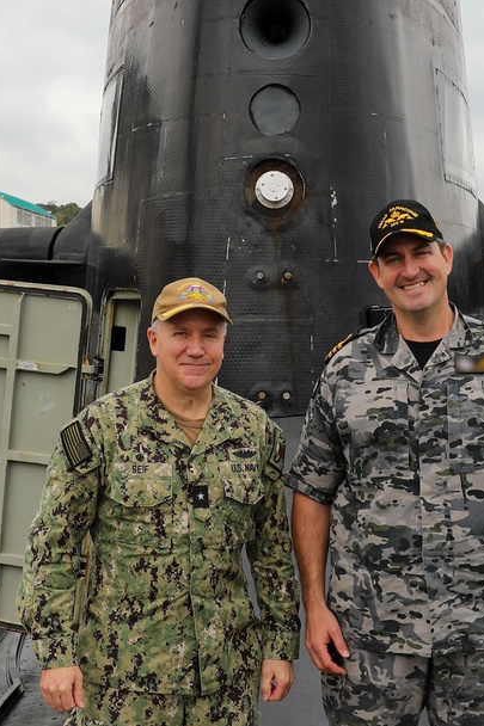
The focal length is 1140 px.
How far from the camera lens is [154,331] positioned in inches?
126

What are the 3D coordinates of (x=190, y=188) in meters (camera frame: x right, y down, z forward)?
(-0.22, -0.76, 4.90)

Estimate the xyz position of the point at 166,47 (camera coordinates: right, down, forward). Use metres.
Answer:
(-0.35, -1.47, 5.18)

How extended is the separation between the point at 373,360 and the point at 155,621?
93 cm

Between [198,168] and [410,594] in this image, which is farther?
[198,168]

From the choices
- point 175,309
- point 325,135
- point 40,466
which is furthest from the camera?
point 40,466

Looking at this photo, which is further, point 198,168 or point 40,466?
point 40,466

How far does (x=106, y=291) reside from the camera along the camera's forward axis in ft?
17.5

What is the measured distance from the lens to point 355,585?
3.26 metres

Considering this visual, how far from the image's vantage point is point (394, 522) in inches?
126

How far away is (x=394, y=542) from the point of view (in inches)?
126

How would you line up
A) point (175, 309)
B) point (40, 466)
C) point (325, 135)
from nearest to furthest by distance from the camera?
point (175, 309) < point (325, 135) < point (40, 466)

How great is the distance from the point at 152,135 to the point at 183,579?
2.54 m

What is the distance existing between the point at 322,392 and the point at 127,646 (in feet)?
2.86

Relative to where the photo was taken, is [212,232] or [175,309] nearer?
[175,309]

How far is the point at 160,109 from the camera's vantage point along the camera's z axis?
513 cm

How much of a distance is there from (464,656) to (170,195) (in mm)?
2535

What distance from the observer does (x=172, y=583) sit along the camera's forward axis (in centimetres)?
319

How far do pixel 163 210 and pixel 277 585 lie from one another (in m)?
2.13

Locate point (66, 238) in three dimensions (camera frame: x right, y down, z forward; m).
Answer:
(-1.03, -0.74, 6.67)

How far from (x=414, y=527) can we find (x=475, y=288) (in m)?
2.83

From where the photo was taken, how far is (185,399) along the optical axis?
326cm

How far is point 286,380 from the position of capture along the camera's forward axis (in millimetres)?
4791
